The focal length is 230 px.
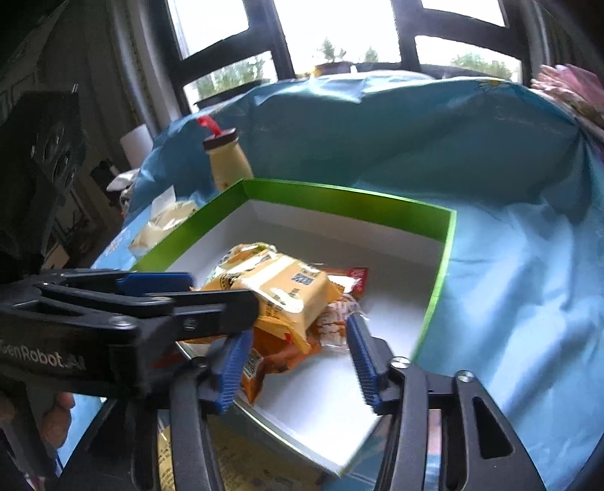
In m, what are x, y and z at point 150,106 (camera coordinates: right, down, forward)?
(-0.843, -0.852, 0.898)

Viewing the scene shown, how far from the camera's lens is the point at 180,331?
0.065m

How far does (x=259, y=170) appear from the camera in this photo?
0.447 meters

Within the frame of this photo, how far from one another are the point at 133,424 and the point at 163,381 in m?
0.023

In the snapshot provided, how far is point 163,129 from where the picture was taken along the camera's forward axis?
1.024 meters

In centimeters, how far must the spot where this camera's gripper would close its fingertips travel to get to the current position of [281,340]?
2.9

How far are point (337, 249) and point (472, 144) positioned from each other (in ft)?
0.977

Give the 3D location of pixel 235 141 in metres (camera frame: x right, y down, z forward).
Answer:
(-0.106, -0.192, 0.339)

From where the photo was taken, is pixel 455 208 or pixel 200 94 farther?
pixel 200 94

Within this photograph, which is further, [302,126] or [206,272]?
[302,126]

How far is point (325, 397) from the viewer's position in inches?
5.90

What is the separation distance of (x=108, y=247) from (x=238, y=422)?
53.0 cm

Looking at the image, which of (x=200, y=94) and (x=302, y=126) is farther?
(x=200, y=94)

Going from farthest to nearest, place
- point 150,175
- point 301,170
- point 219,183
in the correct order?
point 150,175, point 301,170, point 219,183

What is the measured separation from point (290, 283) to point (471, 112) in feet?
1.360

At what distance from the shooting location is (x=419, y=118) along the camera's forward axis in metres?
0.300

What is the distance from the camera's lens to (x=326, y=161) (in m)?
0.388

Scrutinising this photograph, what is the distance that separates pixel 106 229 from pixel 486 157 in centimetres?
263.0

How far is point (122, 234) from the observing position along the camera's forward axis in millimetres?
461

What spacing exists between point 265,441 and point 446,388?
0.446ft

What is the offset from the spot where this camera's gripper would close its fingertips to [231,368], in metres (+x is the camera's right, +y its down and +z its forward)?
(-0.028, 0.006, -0.049)

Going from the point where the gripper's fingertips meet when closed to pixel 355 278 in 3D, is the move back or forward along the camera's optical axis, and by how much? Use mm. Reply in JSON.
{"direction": "forward", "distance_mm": 78}

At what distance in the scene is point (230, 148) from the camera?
1.109 ft

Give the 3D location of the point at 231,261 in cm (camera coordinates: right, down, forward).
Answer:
(-6.0, 0.3, 19.7)

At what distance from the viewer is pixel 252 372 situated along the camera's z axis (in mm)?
125

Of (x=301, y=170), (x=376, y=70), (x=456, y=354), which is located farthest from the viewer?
(x=376, y=70)

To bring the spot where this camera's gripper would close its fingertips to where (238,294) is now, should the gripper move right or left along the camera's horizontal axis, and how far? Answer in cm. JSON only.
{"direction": "left", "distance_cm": 2.6}
